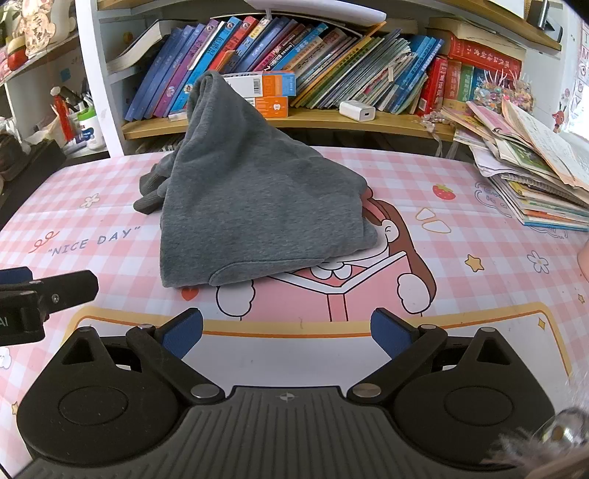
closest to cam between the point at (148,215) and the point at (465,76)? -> the point at (148,215)
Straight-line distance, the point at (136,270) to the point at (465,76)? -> about 71.2 centimeters
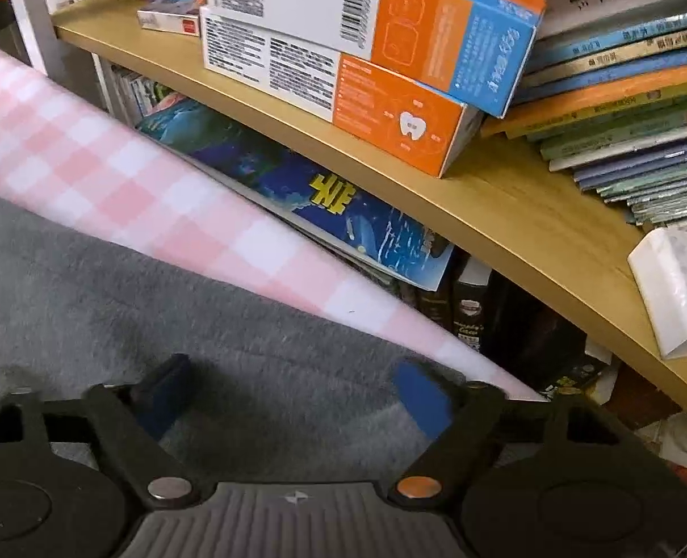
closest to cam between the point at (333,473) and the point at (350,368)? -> the point at (333,473)
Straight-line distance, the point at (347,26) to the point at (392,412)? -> about 14.1 centimeters
